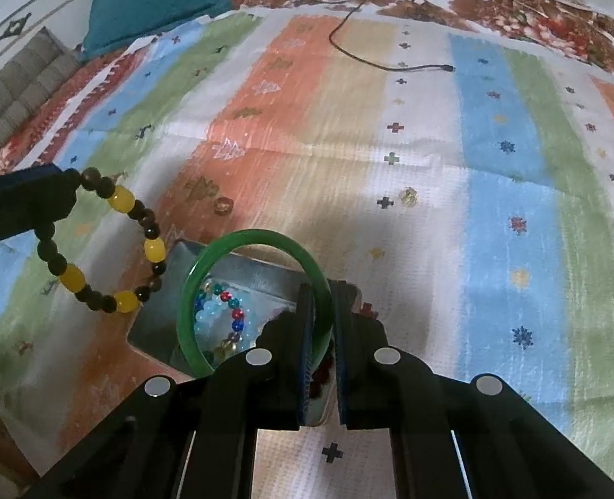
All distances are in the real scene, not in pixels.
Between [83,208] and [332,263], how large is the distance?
316 mm

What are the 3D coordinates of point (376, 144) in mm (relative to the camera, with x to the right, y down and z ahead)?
(77, -116, 344)

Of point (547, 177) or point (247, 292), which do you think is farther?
point (547, 177)

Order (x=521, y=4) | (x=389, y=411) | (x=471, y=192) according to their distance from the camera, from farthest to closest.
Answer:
(x=521, y=4) > (x=471, y=192) > (x=389, y=411)

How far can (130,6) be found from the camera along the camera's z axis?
22.40 inches

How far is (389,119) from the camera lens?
1.195 feet

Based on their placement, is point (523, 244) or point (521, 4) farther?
point (521, 4)

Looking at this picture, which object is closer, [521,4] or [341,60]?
[341,60]

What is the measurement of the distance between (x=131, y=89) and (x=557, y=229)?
0.674m

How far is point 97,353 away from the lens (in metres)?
0.243

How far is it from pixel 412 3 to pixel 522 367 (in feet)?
2.418

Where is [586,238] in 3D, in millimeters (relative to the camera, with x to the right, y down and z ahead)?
(301, -3, 257)

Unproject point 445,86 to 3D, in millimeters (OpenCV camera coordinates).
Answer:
(198, -231, 394)

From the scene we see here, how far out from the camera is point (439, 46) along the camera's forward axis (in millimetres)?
453

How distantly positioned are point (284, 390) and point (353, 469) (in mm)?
173

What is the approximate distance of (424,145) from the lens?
336mm

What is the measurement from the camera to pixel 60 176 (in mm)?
95

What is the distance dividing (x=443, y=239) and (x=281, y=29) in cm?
50.2

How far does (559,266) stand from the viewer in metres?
0.248

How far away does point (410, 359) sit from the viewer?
0.078m

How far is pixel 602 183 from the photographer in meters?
0.287

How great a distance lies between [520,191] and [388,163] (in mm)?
150

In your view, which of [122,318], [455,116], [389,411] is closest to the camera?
[389,411]
